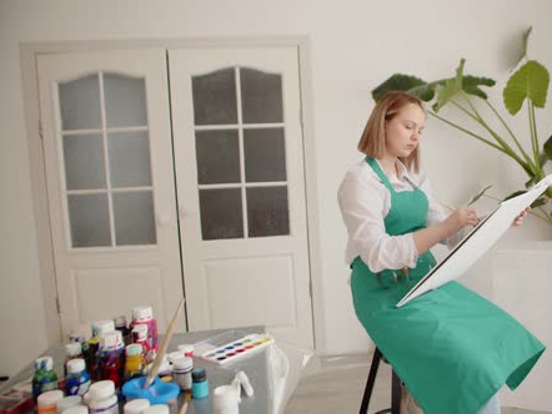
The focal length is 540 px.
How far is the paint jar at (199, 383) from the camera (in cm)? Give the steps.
Opposite edges: (200, 368), (199, 399)
Physical span across the view ≈ 8.9 cm
Span in the image = sqrt((200 - 199)^2 + (399 - 368)^2) = 31 px
Distance = focal length * physical span / span in the image = 540 * 8.9 / 31 = 155.0 cm
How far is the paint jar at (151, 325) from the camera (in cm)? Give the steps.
Opposite edges: (148, 305), (152, 350)
Physical span across the view ≈ 14.9 cm
Span in the image = sqrt((152 - 148)^2 + (350 - 305)^2) = 45 px
Distance = focal length * physical span / span in the image = 540 * 14.9 / 45 = 178.8 cm
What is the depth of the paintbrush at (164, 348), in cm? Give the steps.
Opposite edges: (183, 297), (147, 387)
Physical span across the view ≈ 25.9 cm
Span in the image = sqrt((183 - 147)^2 + (387 - 297)^2) = 97 px
Distance = focal length * physical span / span in the image = 540 * 25.9 / 97 = 144.2 cm
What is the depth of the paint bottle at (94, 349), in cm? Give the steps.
Opposite edges: (113, 320), (91, 376)
Physical span across the view ≈ 18.2 cm
Span in the image = sqrt((113 - 91)^2 + (376 - 320)^2) = 60 px
Distance = focal length * physical span / span in the image = 540 * 18.2 / 60 = 163.8 cm
